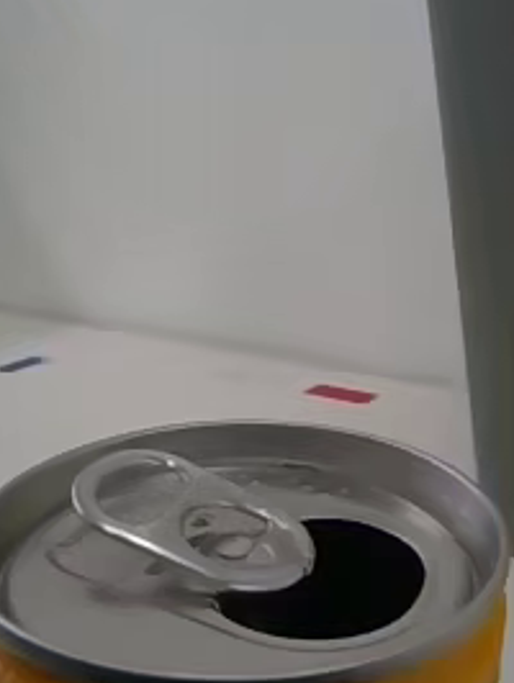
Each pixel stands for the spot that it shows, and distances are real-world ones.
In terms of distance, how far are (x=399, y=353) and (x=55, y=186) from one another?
0.339m

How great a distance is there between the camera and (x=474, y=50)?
0.343 meters

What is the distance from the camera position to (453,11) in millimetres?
351

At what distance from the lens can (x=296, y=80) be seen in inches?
25.26

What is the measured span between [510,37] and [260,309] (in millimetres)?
400

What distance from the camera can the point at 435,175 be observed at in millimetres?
595

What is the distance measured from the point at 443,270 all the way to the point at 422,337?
4.5 centimetres

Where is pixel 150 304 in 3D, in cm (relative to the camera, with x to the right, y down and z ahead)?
(-8.2, -2.8, 77.8)

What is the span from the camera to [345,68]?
61.6 cm

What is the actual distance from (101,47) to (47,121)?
88 millimetres

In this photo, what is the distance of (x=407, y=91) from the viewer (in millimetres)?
593

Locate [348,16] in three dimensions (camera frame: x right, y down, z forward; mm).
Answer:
(54, -193, 607)

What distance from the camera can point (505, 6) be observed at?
317 millimetres

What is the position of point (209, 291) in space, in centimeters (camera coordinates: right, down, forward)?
(-3.5, -3.6, 73.5)

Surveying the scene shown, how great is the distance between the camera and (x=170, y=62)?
709mm

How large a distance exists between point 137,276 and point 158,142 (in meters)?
0.107

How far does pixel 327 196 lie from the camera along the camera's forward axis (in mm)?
647
